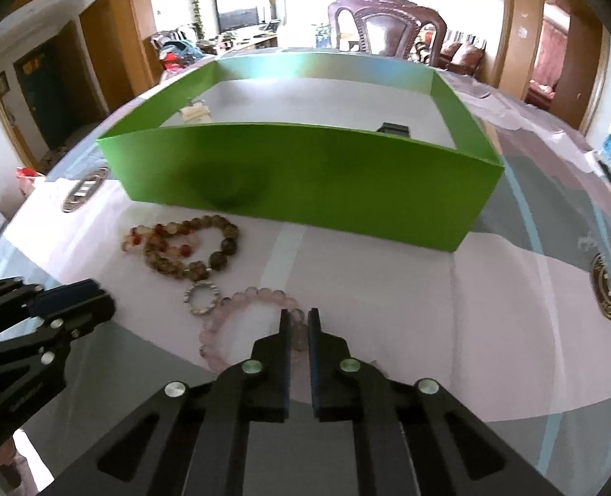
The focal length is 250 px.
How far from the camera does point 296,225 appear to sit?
0.555ft

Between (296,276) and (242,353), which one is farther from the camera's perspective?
(296,276)

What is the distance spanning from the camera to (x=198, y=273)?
143mm

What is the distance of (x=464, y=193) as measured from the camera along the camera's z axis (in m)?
0.112

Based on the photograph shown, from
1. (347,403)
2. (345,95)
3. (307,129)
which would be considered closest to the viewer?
(347,403)

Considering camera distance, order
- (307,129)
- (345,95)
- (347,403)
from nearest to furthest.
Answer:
(347,403), (307,129), (345,95)

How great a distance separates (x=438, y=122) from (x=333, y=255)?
18.0 centimetres

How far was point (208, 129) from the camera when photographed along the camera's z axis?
119 millimetres

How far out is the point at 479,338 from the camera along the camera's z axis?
0.383 ft

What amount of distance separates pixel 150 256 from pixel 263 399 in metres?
0.134

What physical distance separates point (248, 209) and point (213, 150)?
0.163ft

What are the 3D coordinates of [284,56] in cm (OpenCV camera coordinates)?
(-2.4, -22.7, 23.7)

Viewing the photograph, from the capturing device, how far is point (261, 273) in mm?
149

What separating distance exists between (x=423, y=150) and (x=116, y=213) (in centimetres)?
25.0

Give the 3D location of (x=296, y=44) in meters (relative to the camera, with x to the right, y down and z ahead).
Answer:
(-0.151, -3.693, 3.518)

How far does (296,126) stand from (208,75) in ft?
0.805

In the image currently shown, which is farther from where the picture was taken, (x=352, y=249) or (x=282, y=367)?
(x=352, y=249)

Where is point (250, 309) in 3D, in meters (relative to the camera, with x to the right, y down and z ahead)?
(-0.031, 0.034, 0.136)

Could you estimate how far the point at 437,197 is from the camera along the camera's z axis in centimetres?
12.1

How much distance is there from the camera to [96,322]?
11.4 centimetres

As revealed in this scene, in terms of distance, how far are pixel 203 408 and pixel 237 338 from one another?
0.066m

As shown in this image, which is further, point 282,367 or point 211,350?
point 211,350

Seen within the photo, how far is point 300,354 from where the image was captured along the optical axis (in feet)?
0.398
